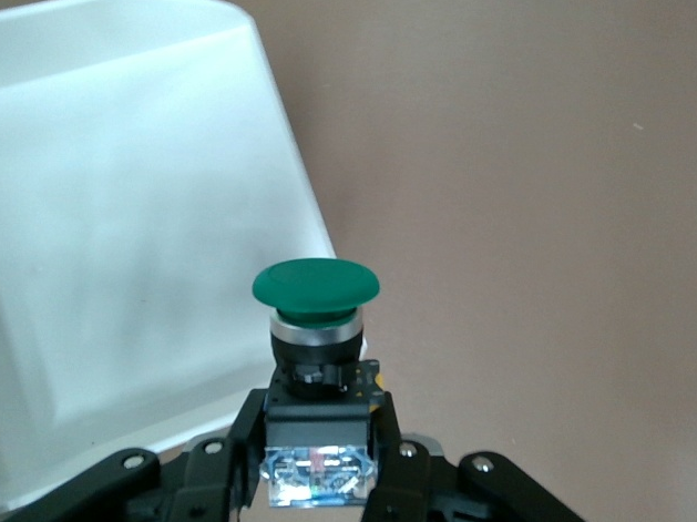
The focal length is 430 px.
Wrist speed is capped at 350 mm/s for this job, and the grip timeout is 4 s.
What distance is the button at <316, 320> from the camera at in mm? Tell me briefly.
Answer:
The button at <316, 320> sits 128 mm from the camera.
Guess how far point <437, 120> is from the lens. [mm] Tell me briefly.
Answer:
Looking through the camera, point <437, 120> is about 394 mm away.
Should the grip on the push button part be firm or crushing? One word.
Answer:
Firm
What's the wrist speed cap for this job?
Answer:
The wrist speed cap is 350 mm/s.
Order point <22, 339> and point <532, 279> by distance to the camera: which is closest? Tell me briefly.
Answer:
The nearer to the camera, of point <22, 339> and point <532, 279>, is point <22, 339>.
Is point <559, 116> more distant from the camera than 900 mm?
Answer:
No
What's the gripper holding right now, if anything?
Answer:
A green mushroom-head push button.
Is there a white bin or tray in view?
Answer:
Yes, on the left.
